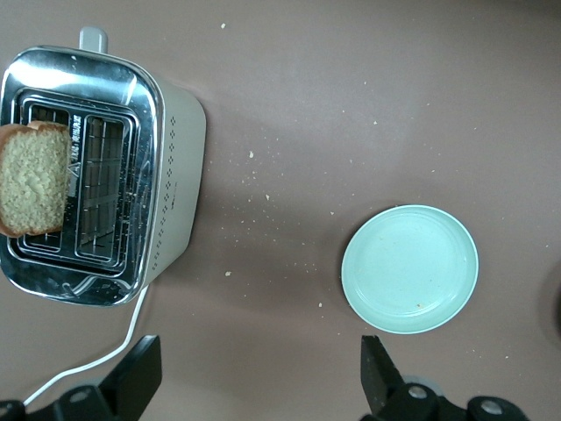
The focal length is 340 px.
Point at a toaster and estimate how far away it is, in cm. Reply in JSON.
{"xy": [171, 175], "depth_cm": 35.9}
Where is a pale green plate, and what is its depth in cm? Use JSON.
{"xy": [410, 267], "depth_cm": 51.4}
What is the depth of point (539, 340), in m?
0.535
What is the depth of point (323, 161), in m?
0.492
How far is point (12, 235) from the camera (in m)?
0.302
